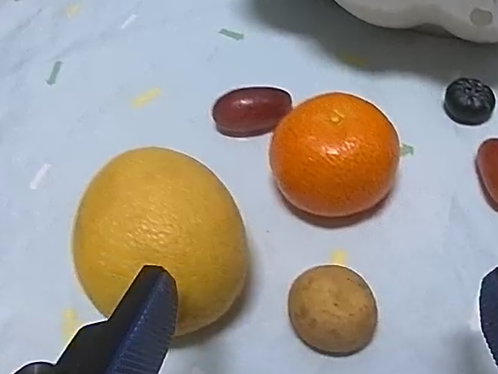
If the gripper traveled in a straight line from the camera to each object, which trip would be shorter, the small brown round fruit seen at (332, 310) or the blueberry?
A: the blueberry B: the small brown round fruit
B
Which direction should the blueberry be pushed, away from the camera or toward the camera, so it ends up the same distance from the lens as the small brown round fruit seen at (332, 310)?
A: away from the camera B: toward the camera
B
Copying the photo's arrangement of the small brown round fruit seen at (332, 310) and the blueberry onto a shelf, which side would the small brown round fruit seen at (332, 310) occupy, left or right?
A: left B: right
A
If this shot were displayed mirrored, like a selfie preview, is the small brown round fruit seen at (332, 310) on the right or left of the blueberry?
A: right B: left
A
